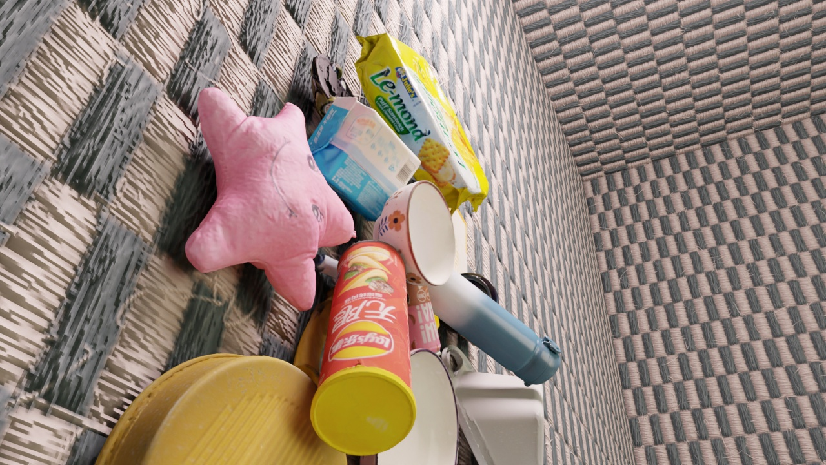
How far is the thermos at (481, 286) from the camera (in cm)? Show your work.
Edge pixels: (483, 276), (451, 332)
Physical span across the view ≈ 9.7 cm
Apparent span = sqrt((483 - 451)^2 + (332 - 276)^2) = 64 px
Focal length ≈ 590 px
Distance from the camera = focal length * physical span / apparent span = 590 * 9.7 / 64 = 89.4 cm
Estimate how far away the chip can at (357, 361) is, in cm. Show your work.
Edge pixels: (364, 240), (362, 456)
Physical span across the view ≈ 18.0 cm
Apparent span = sqrt((364 - 362)^2 + (456 - 240)^2) = 216 px
Distance from the camera = focal length * physical span / apparent span = 590 * 18.0 / 216 = 49.2 cm
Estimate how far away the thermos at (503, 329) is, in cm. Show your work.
Edge pixels: (432, 287), (552, 376)
Physical span across the view ≈ 19.6 cm
Apparent span = sqrt((552 - 432)^2 + (376 - 287)^2) = 149 px
Distance from the camera = focal length * physical span / apparent span = 590 * 19.6 / 149 = 77.6 cm
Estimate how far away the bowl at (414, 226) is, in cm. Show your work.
Edge pixels: (421, 180), (421, 284)
Physical span across the view ≈ 11.3 cm
Apparent span = 284 - 180 = 104 px
Distance from the camera = focal length * physical span / apparent span = 590 * 11.3 / 104 = 64.1 cm
